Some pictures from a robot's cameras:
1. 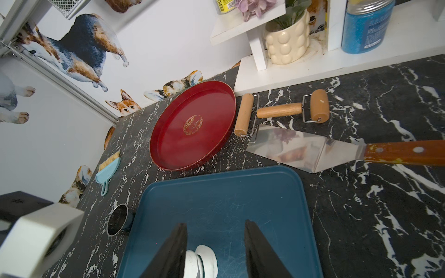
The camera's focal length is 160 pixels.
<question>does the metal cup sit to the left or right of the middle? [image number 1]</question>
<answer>left</answer>
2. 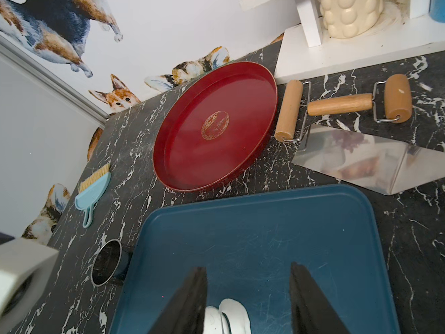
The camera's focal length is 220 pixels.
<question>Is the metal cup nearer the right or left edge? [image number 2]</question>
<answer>left</answer>
